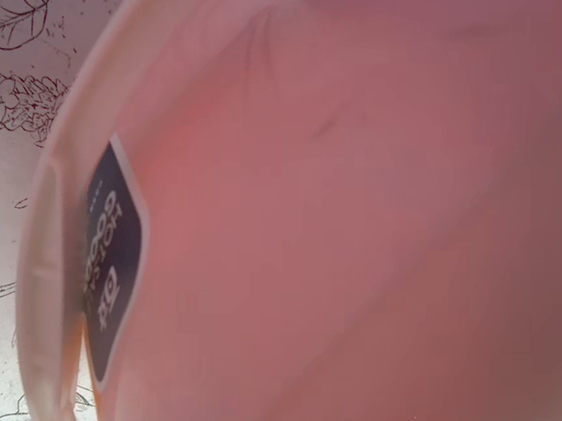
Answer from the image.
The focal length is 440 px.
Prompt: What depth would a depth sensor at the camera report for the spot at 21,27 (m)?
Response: ~0.195 meters

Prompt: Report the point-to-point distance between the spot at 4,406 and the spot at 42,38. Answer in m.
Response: ~0.186 meters

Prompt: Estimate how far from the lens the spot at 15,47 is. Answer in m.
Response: ~0.193 meters

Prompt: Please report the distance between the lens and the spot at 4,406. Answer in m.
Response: ~0.202 meters

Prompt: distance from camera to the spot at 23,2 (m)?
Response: ~0.194 meters

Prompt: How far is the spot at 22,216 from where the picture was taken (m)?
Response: ~0.202 meters

